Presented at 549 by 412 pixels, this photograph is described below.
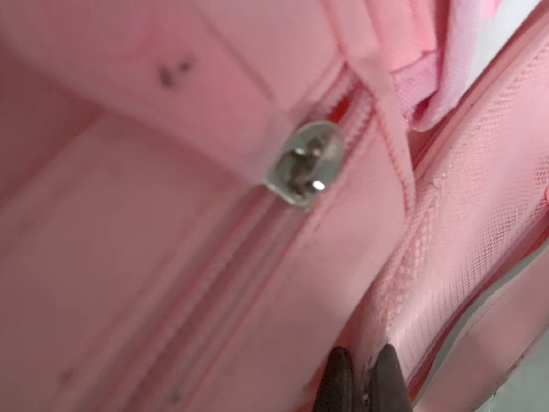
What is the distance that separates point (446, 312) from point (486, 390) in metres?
0.068

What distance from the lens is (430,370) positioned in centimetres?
13.0

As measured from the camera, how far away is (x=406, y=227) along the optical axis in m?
0.084

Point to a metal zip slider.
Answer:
(302, 172)

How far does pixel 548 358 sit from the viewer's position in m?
0.633

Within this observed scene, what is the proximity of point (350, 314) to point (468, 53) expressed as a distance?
2.40 inches

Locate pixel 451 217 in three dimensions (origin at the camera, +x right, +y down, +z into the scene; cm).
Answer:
(5.3, 0.3, 9.9)

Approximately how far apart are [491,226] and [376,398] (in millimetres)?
73

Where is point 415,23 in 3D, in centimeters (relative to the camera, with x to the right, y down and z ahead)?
(2.4, -3.0, 5.6)

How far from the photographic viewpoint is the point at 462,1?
0.054 m

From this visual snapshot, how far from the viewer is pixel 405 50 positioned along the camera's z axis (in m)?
0.058

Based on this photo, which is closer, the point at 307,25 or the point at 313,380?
the point at 307,25

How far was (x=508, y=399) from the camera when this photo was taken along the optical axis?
0.691 metres

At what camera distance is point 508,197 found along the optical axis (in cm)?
11.1

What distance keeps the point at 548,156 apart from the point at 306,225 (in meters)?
0.107

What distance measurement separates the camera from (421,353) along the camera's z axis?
0.123 meters

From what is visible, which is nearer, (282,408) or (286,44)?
(286,44)
